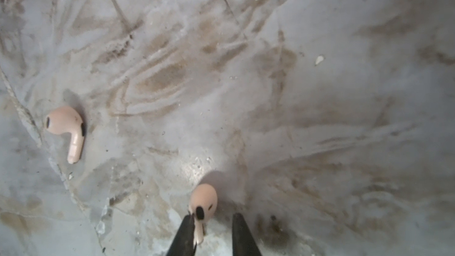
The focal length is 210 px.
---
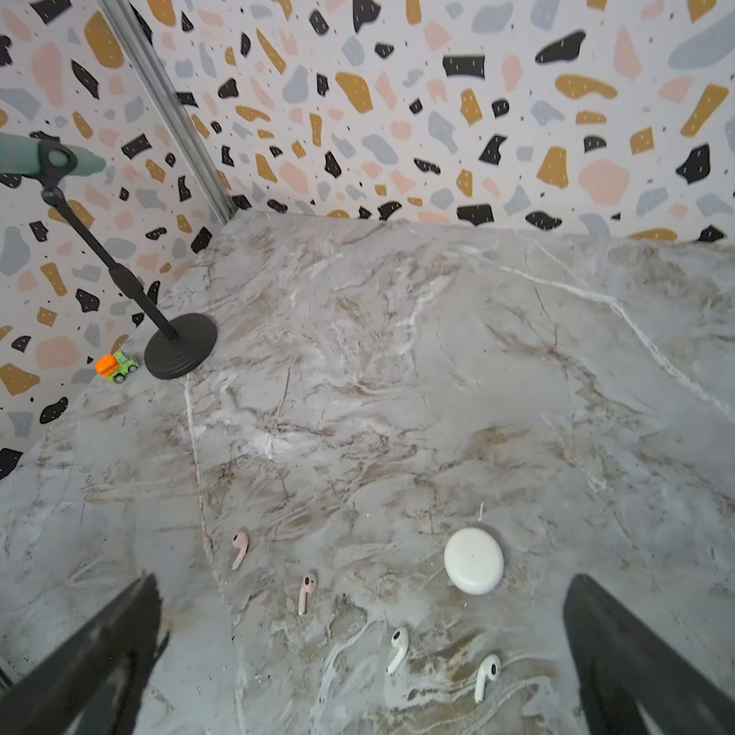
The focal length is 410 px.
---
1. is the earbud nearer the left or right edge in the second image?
Right.
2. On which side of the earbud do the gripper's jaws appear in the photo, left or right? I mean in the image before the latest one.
Right.
